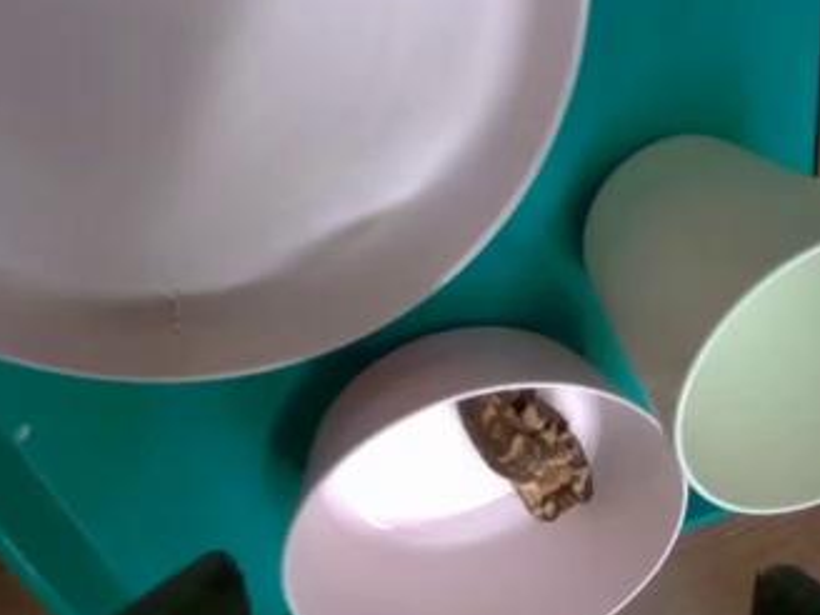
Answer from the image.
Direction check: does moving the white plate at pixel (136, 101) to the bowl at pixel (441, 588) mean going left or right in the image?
right
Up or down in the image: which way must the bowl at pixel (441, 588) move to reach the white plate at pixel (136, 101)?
up
